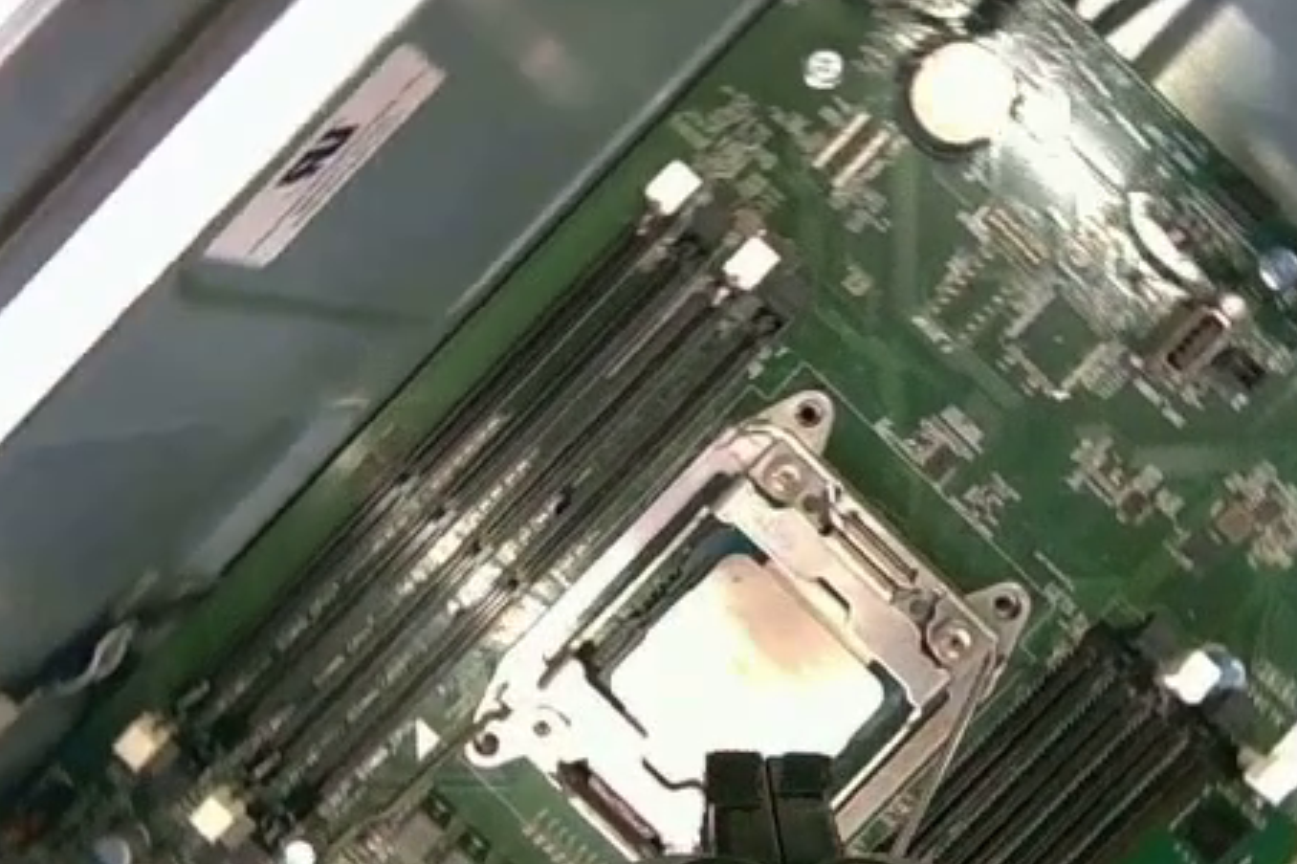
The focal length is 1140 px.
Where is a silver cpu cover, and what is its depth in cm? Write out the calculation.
Location: (756, 612)
Edges: (603, 827), (893, 532)
Apparent size = √((893 − 603)² + (827 − 532)²) = 414 px
True size ≈ 8.2 cm
Distance = focal length × true size / apparent size = 1140 × 8.2 / 414 = 22.6 cm
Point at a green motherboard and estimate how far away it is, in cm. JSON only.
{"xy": [1100, 383], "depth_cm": 23.0}
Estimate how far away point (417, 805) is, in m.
0.23
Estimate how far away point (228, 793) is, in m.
0.22
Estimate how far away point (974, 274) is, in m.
0.23
